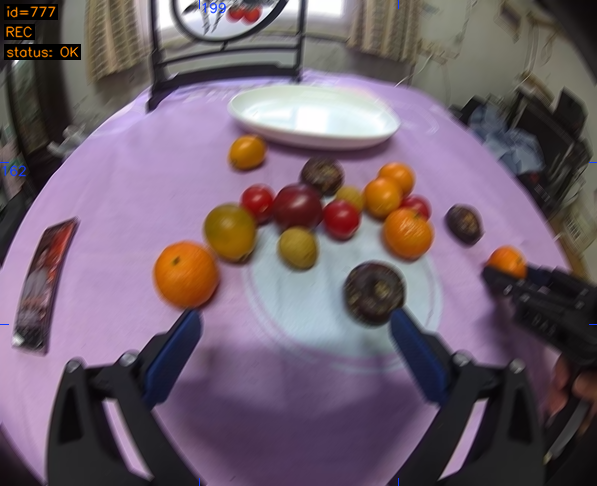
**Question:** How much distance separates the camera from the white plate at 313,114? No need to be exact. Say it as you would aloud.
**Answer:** Thirty-four centimetres

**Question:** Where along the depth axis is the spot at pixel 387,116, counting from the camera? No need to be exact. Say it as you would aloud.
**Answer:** Thirty-one centimetres

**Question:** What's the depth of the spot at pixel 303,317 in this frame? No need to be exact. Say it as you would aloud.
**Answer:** Fourteen centimetres

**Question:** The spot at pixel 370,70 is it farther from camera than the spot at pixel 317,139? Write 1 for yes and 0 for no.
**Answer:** 1

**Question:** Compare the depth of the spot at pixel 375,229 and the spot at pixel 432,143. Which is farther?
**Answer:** The spot at pixel 432,143

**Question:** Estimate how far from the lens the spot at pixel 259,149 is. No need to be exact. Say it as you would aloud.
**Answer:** Twenty-two centimetres

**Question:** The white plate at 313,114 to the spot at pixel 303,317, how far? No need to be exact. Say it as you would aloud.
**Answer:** Thirty-three centimetres

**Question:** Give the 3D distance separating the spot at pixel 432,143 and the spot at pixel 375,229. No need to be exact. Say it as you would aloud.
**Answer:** Twenty-seven centimetres

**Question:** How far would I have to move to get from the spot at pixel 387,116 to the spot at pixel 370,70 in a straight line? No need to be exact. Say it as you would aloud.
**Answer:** Ninety-two centimetres

